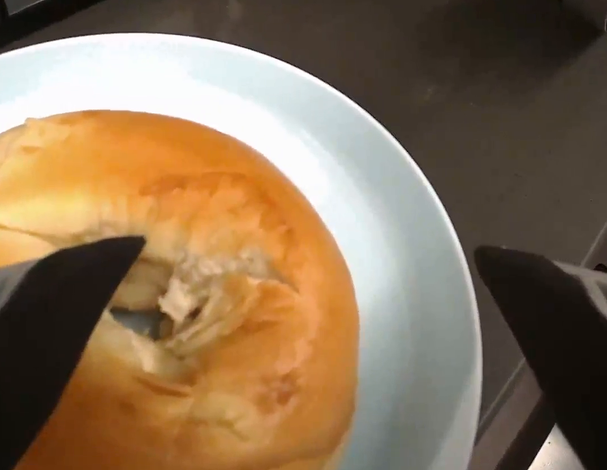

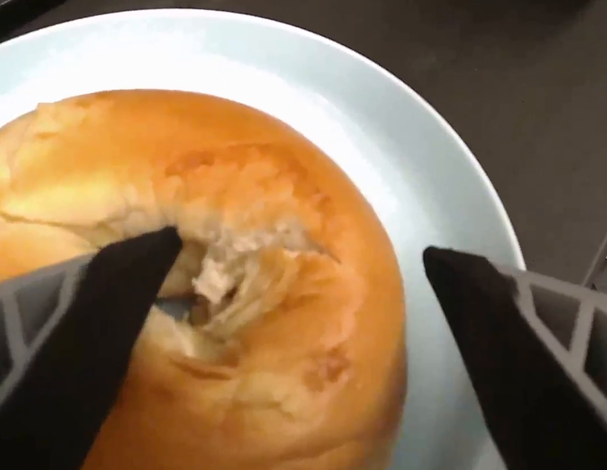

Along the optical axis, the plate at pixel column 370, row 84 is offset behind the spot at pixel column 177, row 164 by 34 millimeters.
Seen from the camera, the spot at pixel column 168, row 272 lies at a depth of 110 millimeters.
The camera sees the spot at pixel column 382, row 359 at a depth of 100 millimeters.
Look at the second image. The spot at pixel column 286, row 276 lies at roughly 105 millimeters from the camera.
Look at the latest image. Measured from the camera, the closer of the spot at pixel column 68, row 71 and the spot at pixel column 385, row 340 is the spot at pixel column 385, row 340.
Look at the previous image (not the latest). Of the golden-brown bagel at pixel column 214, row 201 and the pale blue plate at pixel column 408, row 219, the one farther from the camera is the pale blue plate.
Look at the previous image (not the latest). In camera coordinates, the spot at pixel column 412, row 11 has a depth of 228 millimeters.
